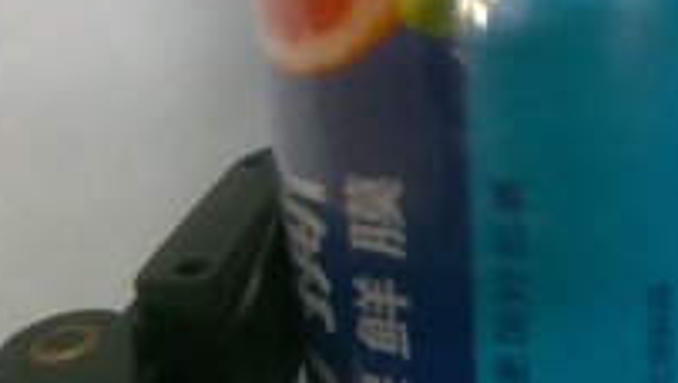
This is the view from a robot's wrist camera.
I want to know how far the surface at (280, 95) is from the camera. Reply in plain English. The surface at (280, 95) sits 7.3 centimetres from the camera.
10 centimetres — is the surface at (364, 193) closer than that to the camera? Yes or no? yes
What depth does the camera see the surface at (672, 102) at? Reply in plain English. Along the camera's viewing axis, the surface at (672, 102) is 5.6 centimetres out.
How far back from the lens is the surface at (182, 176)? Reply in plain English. From the viewpoint of this photo, the surface at (182, 176) is 11.2 centimetres away.
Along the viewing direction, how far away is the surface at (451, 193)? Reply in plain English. The surface at (451, 193) sits 6.0 centimetres from the camera.
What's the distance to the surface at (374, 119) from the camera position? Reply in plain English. The distance from the camera to the surface at (374, 119) is 6.4 centimetres.
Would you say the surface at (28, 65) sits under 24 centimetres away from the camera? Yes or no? yes
